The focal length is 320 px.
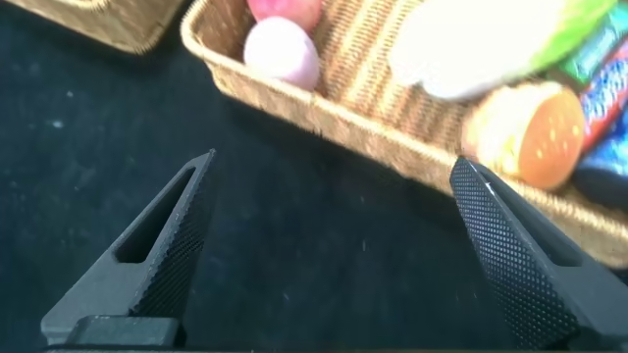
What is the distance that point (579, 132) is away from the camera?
220 millimetres

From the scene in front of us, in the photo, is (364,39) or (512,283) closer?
(512,283)

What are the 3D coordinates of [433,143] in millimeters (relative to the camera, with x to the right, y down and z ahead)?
(106, -32, 278)

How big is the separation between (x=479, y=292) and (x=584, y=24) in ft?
0.684

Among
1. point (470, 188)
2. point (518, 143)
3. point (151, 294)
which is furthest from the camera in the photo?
point (518, 143)

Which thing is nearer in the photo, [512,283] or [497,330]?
[512,283]

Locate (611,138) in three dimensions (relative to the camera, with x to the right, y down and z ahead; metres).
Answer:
(0.215, -0.030, 0.226)

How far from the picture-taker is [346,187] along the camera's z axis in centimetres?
28.3

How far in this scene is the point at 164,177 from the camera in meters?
0.307

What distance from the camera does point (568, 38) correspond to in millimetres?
223

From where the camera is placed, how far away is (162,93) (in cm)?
33.1

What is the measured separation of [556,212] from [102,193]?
37.6 cm

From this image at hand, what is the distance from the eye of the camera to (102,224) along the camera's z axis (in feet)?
0.994

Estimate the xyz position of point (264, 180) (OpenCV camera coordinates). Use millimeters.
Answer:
(-43, 1, 294)

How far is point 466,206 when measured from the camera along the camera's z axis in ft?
0.380

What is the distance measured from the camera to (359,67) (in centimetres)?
30.4

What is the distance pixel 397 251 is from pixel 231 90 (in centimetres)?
21.4

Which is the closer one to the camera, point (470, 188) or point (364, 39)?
point (470, 188)

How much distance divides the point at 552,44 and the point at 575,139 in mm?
69

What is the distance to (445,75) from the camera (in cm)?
23.4

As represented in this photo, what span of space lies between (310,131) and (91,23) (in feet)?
0.823

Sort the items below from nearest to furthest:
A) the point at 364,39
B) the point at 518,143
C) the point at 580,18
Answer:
the point at 518,143 < the point at 580,18 < the point at 364,39

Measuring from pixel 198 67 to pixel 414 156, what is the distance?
0.240 metres
